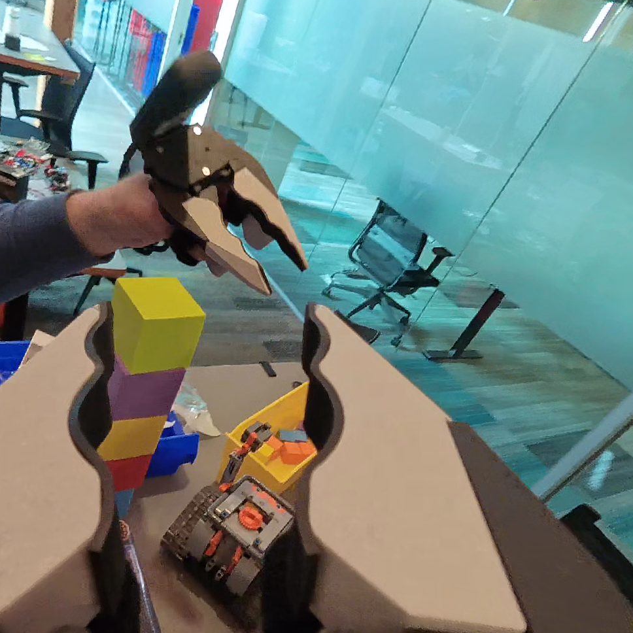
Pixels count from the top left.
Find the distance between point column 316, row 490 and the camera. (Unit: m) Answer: About 0.078 m.
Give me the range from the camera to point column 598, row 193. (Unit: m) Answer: It's 2.290 m away.
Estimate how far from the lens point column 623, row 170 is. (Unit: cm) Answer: 222.8 cm, roughly.
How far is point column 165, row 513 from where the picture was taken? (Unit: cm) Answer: Looks like 68.3 cm.
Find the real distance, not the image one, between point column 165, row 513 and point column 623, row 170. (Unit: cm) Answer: Straight line: 214.3 cm.
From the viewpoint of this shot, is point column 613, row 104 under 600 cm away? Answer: yes
